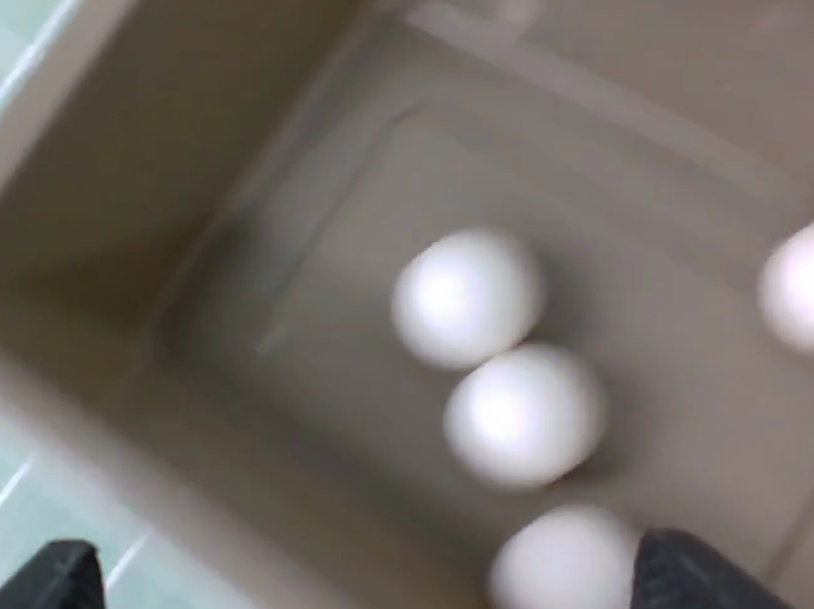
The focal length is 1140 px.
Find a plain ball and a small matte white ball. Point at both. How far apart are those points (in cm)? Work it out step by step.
Plain ball: at (471, 288), depth ≈ 33.4 cm
Small matte white ball: at (567, 562), depth ≈ 31.8 cm
Gap in the image plane ≈ 8.1 cm
Depth gap = 33.4 − 31.8 = 1.6 cm
Total distance = √(gap in the image plane² + depth gap²) = √(8.1² + 1.6²) = 8.3 cm
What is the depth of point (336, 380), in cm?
37.3
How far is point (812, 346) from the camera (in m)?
0.336
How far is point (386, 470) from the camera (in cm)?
36.3
